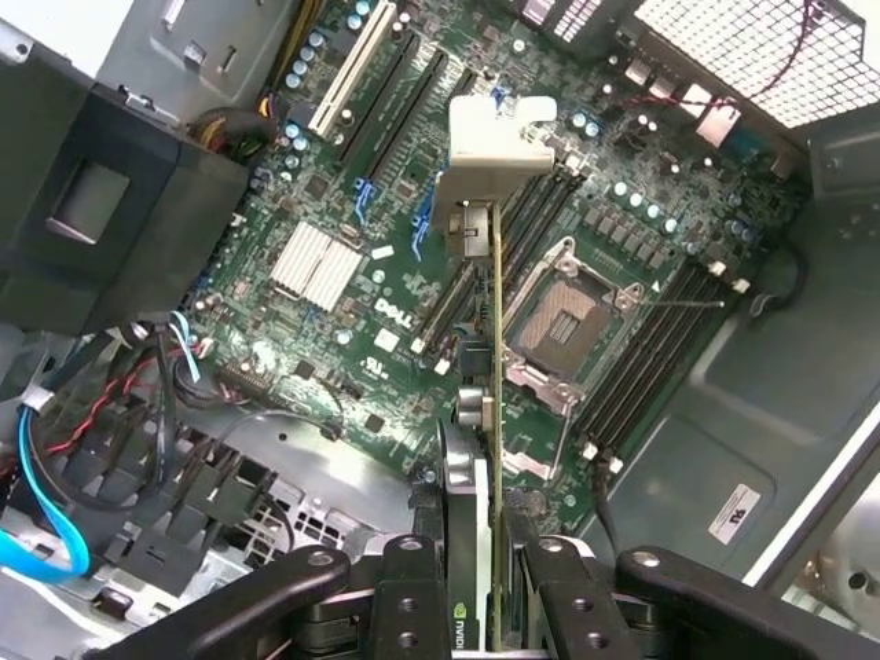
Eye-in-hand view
Check whether the width of the CPU socket is under 10 cm. Reply YES or NO.

YES.

depth of the motherboard
Give it in centimetres.

~34.2 cm.

Give me the range from the camera to the CPU socket. Give it in centimetres.

~36.0 cm.

